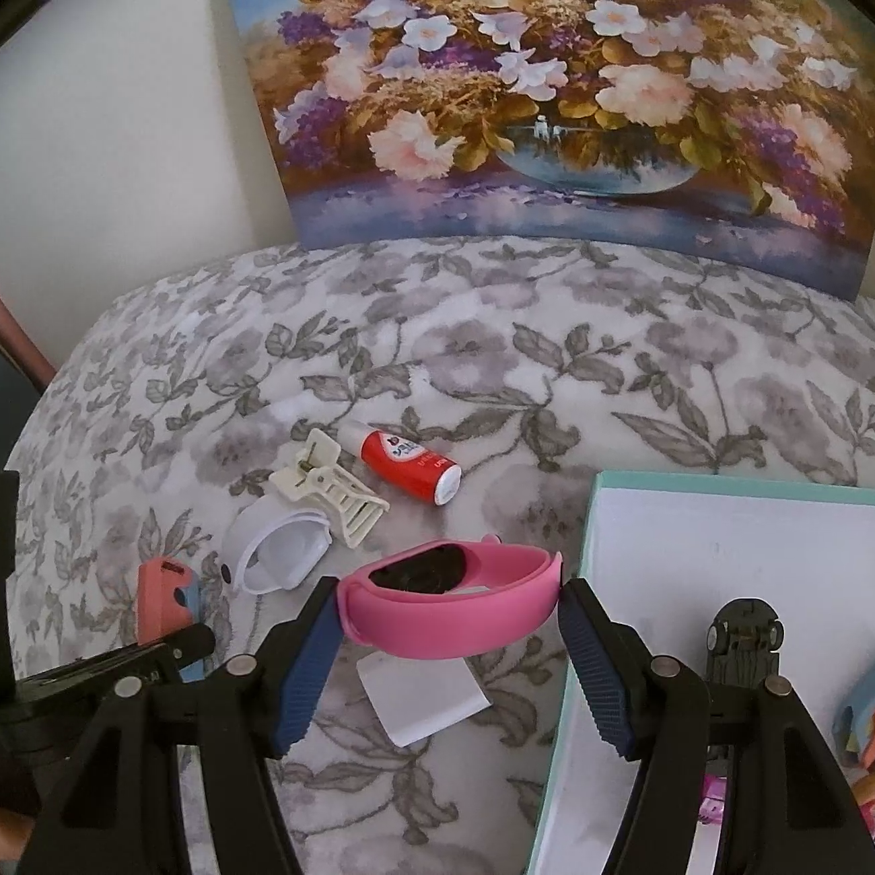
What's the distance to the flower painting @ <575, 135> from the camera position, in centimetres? 24.0 cm
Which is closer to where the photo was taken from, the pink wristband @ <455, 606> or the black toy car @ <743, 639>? The pink wristband
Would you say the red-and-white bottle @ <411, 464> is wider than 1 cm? Yes
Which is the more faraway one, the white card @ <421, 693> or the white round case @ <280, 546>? The white round case
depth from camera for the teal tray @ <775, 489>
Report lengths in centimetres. 15.5 cm
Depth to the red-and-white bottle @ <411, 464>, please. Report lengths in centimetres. 20.5 cm
